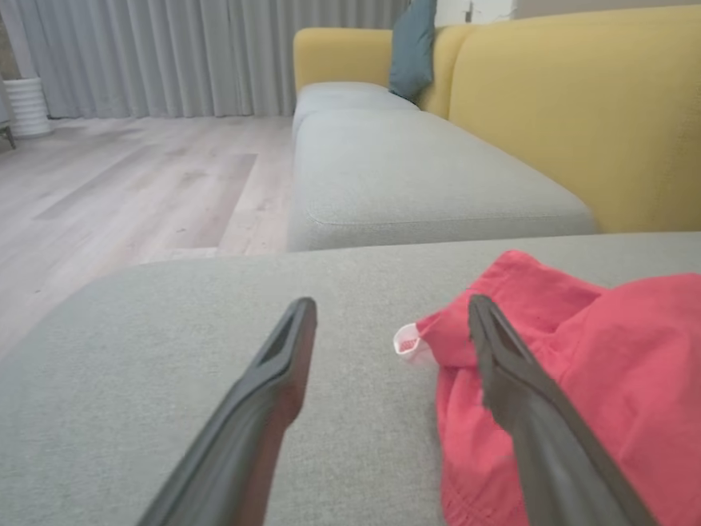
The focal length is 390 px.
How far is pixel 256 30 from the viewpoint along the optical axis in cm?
327.7

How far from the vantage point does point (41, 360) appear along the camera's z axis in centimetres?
32.2

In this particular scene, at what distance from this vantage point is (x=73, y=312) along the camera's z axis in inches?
15.05

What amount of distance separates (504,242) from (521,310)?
0.23 meters

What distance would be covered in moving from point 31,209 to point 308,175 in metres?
1.40

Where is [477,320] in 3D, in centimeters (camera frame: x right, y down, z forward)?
(3.2, 1.4, 9.4)

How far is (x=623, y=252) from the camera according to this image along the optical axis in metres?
0.43

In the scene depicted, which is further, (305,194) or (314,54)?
(314,54)

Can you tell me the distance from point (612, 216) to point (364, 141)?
58.1 centimetres

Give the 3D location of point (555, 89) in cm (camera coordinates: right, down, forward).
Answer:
(46.9, -39.9, 85.8)

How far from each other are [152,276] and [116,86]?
12.061ft

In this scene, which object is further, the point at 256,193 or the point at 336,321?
the point at 256,193

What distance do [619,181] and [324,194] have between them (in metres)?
0.54

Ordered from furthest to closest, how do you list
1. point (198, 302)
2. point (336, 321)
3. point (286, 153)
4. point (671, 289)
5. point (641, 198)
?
point (286, 153) > point (641, 198) > point (198, 302) > point (336, 321) > point (671, 289)

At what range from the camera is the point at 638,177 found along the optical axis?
0.63 meters

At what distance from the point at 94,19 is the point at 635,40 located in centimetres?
378.2

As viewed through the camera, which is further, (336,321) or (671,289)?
(336,321)

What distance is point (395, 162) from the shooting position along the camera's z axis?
2.630 feet

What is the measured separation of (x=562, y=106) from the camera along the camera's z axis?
0.83 metres

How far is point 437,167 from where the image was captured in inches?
30.31

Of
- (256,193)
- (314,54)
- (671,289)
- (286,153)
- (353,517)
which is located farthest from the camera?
(314,54)

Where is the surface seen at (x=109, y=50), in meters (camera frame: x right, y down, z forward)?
(-1.894, -1.673, 3.233)

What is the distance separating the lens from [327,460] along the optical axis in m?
0.22
